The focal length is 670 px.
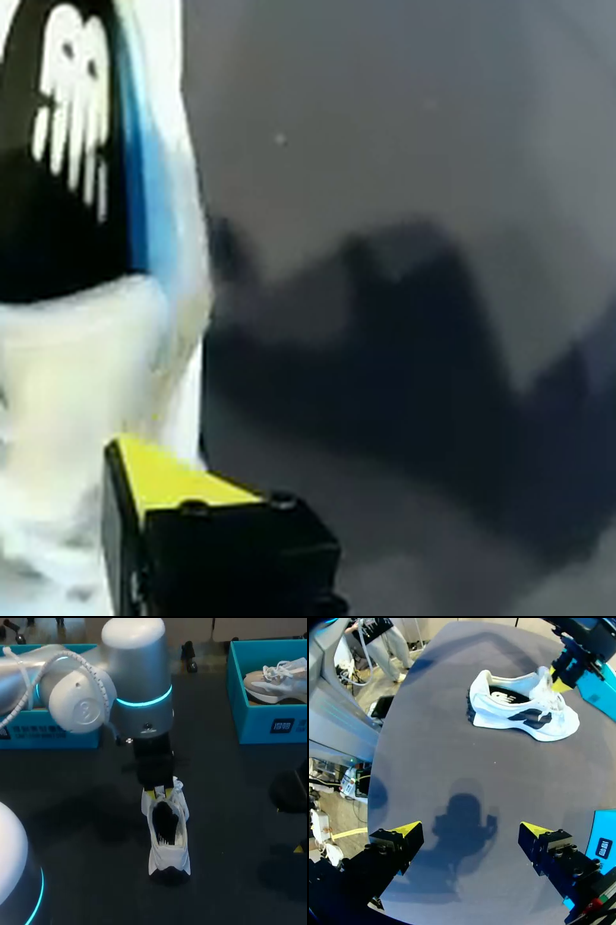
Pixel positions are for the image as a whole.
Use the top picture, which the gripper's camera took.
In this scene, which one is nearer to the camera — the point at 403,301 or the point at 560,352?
the point at 403,301

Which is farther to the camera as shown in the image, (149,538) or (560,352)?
(560,352)

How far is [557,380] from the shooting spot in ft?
0.903

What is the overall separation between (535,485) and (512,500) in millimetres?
12

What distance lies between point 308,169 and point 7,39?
118mm

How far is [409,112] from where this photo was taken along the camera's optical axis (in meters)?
0.250

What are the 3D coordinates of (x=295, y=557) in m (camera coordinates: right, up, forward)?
(0.001, -0.035, 0.090)

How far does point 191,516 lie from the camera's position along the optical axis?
94 mm

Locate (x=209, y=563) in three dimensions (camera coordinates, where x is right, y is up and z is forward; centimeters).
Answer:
(-1.1, -3.5, 8.7)

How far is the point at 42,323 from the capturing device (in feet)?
0.371

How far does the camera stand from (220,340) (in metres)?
0.233

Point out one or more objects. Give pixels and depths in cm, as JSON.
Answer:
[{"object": "tongue", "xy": [4, 361], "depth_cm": 10.9}]

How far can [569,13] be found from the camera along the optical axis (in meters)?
0.274

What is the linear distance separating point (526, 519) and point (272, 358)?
0.142 metres

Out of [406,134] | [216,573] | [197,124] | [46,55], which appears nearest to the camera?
[216,573]

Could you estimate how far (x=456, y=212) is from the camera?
0.843ft

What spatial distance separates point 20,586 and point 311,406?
4.85 inches

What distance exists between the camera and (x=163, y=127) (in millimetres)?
138
